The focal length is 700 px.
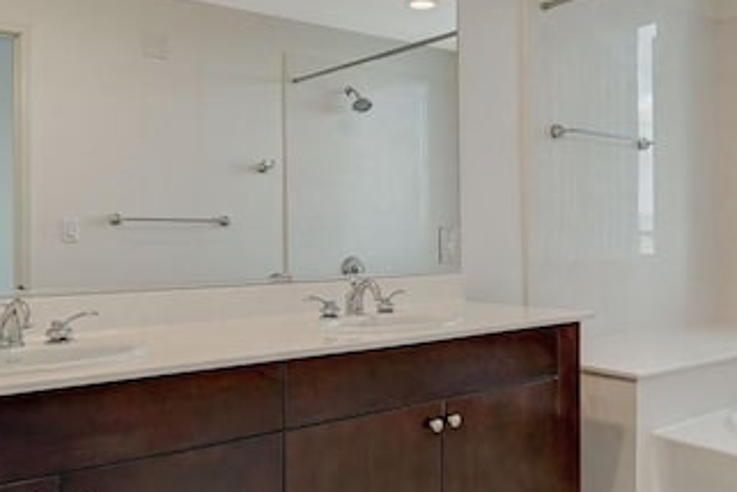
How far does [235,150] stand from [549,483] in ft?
4.51

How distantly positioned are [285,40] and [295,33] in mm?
42

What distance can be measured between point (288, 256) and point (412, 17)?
0.96m

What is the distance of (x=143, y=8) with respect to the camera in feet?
6.52

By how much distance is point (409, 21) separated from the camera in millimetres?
2446

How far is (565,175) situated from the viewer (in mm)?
2888

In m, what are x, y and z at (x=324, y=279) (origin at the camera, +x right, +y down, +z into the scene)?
(-0.13, 0.10, 2.30)

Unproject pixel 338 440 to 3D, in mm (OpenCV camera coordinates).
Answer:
(-63, 455, 1686)

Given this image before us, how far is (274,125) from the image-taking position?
7.21 feet

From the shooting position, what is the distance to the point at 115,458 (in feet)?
4.64

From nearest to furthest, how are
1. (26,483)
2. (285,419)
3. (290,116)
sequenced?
(26,483) → (285,419) → (290,116)

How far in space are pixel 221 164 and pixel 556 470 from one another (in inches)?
53.6

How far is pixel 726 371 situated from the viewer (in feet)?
8.84

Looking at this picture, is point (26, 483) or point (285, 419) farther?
point (285, 419)

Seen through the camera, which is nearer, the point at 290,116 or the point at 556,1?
the point at 290,116

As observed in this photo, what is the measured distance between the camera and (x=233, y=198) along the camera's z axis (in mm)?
2124

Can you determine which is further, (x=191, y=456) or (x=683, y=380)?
(x=683, y=380)

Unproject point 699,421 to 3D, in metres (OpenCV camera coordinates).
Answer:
(1.25, 0.66, 2.53)

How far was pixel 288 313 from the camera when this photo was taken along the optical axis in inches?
87.2

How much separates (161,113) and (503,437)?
1.32m

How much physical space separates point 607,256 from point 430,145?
110 centimetres

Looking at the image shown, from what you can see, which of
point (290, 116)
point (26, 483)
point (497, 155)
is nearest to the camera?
point (26, 483)

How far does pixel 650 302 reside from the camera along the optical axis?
3266 millimetres
